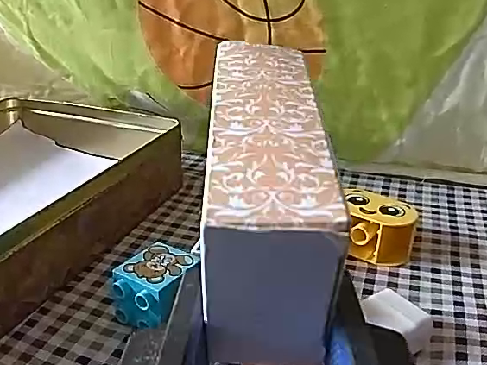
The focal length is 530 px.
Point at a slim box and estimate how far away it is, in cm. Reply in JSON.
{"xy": [272, 191], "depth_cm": 9.1}
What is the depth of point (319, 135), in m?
0.11
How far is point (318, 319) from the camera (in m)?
0.10
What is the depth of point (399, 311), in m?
0.25
